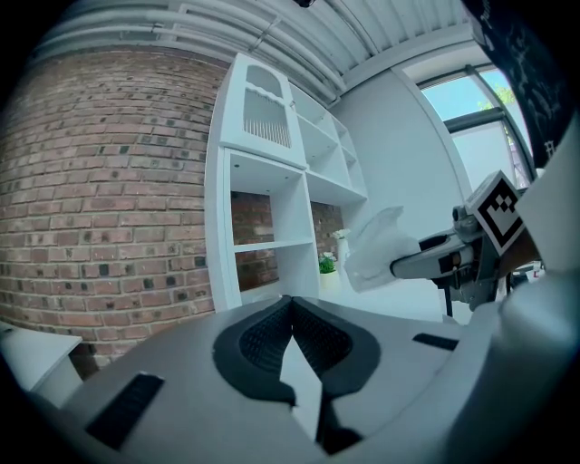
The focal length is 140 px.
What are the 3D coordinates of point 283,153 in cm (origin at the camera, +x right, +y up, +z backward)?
(-2.3, 24.4, -39.2)

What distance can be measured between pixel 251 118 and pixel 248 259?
54.5 cm

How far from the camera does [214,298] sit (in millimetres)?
391

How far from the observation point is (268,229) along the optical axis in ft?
2.278

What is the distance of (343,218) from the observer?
1.072 metres

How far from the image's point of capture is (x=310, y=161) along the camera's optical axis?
89.9 cm

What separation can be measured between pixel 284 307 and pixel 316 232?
2.898 feet

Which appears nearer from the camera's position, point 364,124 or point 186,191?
point 186,191

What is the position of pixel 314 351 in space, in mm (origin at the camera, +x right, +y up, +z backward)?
(16, -83, -76)

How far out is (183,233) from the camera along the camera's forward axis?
0.439 meters

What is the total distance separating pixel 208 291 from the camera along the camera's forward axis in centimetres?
46.6

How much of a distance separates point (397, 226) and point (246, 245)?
0.280 m

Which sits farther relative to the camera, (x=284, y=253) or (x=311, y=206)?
(x=311, y=206)

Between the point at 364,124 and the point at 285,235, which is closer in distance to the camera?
the point at 285,235

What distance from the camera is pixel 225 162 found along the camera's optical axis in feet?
0.933

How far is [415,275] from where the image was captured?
128 mm

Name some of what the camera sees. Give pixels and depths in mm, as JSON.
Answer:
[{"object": "pack", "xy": [376, 247], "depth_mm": 159}]

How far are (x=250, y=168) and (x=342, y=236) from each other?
638 mm
